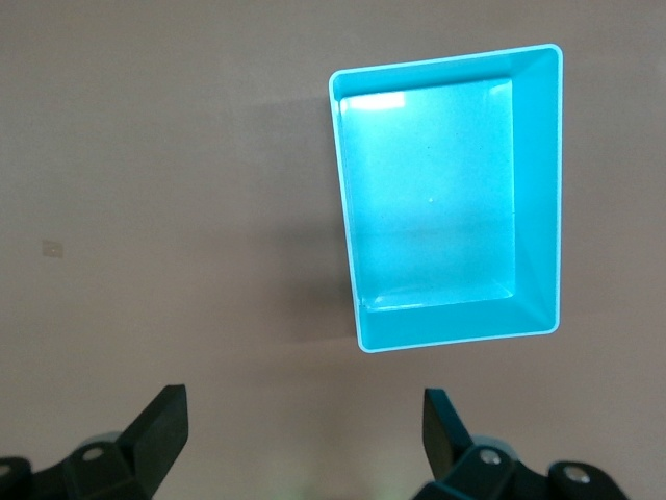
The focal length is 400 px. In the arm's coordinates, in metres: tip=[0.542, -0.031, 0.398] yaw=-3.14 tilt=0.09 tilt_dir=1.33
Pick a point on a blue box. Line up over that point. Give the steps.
Blue box: pixel (450, 143)
Where the gripper would land: (330, 236)
Offset right in the picture ≈ 0.155 m
Offset up in the picture ≈ 0.122 m
Picture right, in the arm's axes = (cos(yaw), sin(yaw)) = (cos(-3.14), sin(-3.14)) = (-1.000, -0.002)
Picture up, in the arm's axes = (-sin(yaw), cos(yaw)) = (0.002, -1.000)
Move = offset right × picture right + offset up × picture up = 0.155 × (-1.000, -0.002) + 0.122 × (0.002, -1.000) = (-0.155, -0.122) m
Goal = tip + move = (0.542, -0.031) + (-0.155, -0.122) = (0.387, -0.153) m
Distance to move = √((-0.155)² + (-0.122)²) = 0.197 m
Lined up already (within 0.02 m)? 0.197 ≥ 0.02, so no
